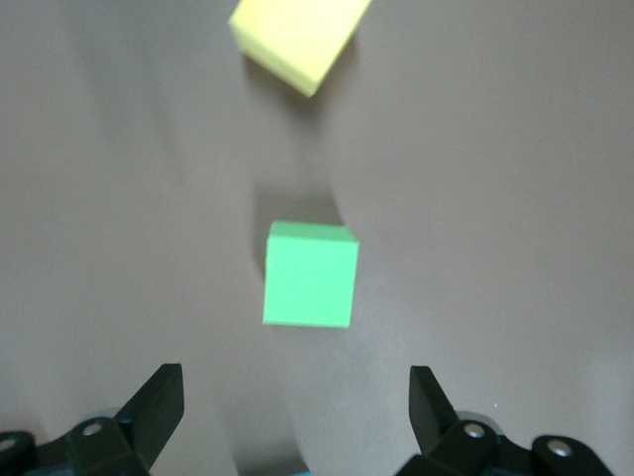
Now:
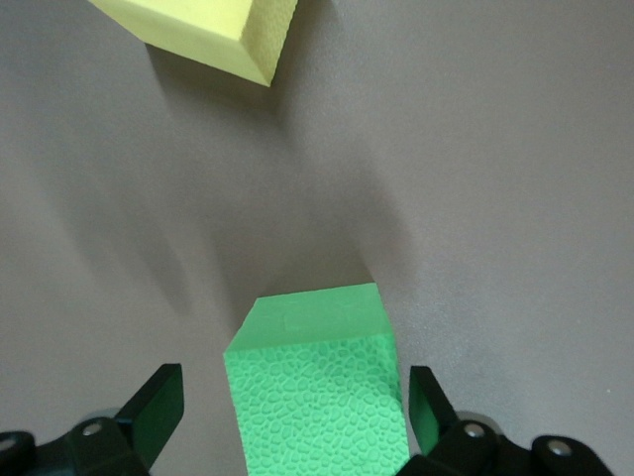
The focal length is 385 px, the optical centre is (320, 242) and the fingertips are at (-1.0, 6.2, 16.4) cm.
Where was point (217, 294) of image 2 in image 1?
[247, 213]
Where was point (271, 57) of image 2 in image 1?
[319, 83]
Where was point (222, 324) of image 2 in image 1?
[245, 232]
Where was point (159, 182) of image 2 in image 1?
[227, 138]
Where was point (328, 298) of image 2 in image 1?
[318, 228]
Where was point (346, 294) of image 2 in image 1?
[328, 228]
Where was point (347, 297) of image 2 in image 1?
[330, 229]
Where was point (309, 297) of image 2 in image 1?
[308, 224]
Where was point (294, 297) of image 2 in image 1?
[298, 222]
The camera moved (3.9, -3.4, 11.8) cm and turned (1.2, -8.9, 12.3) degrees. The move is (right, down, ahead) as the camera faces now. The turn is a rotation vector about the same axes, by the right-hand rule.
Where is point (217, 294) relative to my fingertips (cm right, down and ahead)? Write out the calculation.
Match in image 1: (247, 213)
Lens distortion: small
With the camera's turn undone = (247, 213) rotated by (-1.2, 8.9, -12.3) degrees = (304, 231)
Parallax in x = 304 − 217 = 87 px
Pixels from centre = 304 − 320 = -16 px
Depth = (focal length × move right − pixels from centre × move ahead) ÷ parallax = (385 × 3.9 − (-16) × 11.8) ÷ 87 = (1501.5 − (-188.8)) ÷ 87 = 1690.3 ÷ 87 = 19.4 cm
Right of the camera = (x − centre x) × depth ÷ focal length = (217 − 320) × 19.4 ÷ 385 = -5.2 cm
Down from the camera = (y − centre y) × depth ÷ focal length = (294 − 242) × 19.4 ÷ 385 = 2.6 cm
From the fingertips = (right, down, depth) − fingertips = (-5.2, 2.6, 19.4) − (-1.0, 6.2, 16.4) = (-4.2, -3.6, 3.0) cm
Between the fingers? no
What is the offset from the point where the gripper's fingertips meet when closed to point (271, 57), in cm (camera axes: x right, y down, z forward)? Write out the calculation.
Match in image 1: (319, 83)
Lens distortion: small
With the camera's turn undone = (319, 83) rotated by (-1.2, 8.9, -12.3) degrees = (345, 89)
Parallax in x = 345 − 271 = 74 px
Pixels from centre = 345 − 320 = 25 px
Depth = (focal length × move right − pixels from centre × move ahead) ÷ parallax = (385 × 3.9 − 25 × 11.8) ÷ 74 = (1501.5 − 295) ÷ 74 = 1206.5 ÷ 74 = 16.3 cm
Right of the camera = (x − centre x) × depth ÷ focal length = (271 − 320) × 16.3 ÷ 385 = -2.1 cm
Down from the camera = (y − centre y) × depth ÷ focal length = (57 − 242) × 16.3 ÷ 385 = -7.8 cm
From the fingertips = (right, down, depth) − fingertips = (-2.1, -7.8, 16.3) − (-1.0, 6.2, 16.4) = (-1.1, -14.0, -0.1) cm
Between the fingers? no
